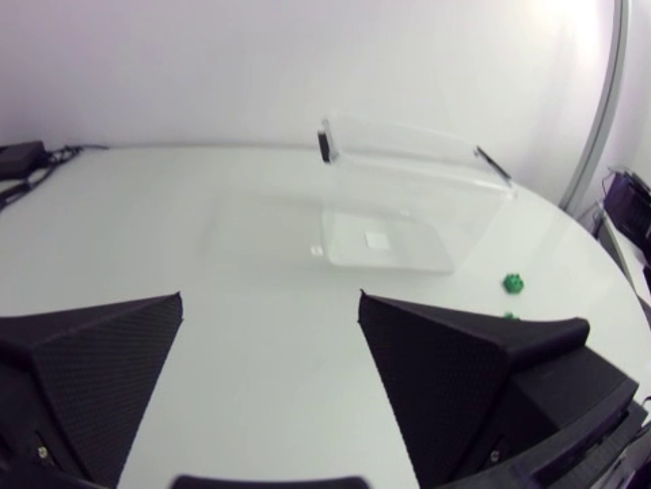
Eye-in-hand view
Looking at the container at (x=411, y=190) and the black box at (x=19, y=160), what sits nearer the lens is the container.
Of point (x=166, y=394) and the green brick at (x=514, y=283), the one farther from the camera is the green brick at (x=514, y=283).
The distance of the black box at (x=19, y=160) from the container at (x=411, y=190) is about 82.1 cm.
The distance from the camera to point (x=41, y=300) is 28.2 cm.
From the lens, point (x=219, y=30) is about 51.9 cm away.
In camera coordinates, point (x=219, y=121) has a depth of 66.7 cm.
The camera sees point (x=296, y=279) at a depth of 42.8 cm.
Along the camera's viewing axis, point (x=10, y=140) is 48.5 cm out.
